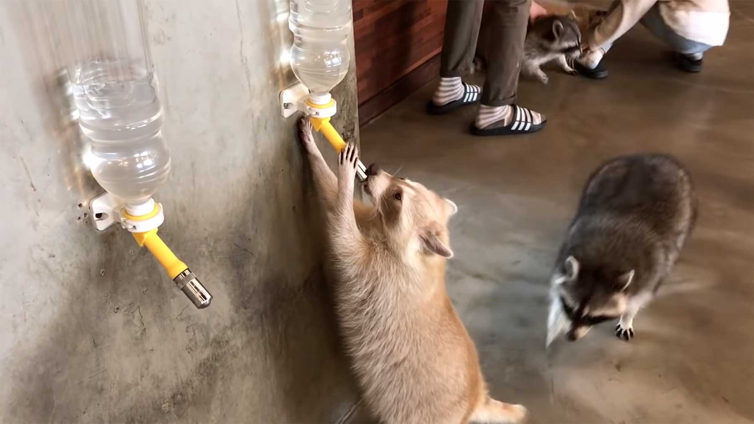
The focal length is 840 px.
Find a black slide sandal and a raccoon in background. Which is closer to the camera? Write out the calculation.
Black slide sandal: pixel (514, 125), depth ≈ 262.8 cm
Raccoon in background: pixel (621, 243), depth ≈ 192.9 cm
Compare the depths: 192.9 < 262.8
Closer: raccoon in background
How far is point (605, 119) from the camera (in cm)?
274.3
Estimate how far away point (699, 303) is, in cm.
206.2
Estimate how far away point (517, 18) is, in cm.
242.7
